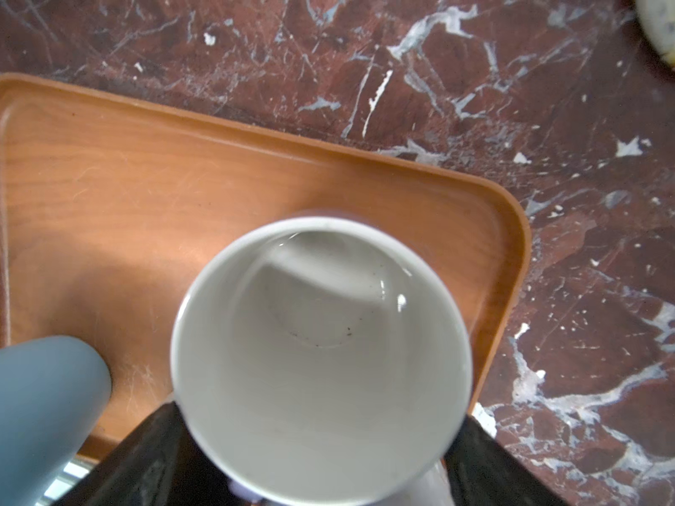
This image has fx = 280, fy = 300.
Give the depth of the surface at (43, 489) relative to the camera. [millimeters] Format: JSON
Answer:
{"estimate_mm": 125}
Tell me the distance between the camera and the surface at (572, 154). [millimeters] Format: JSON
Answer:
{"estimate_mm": 160}
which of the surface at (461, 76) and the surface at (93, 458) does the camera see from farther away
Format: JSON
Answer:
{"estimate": "surface at (93, 458)"}
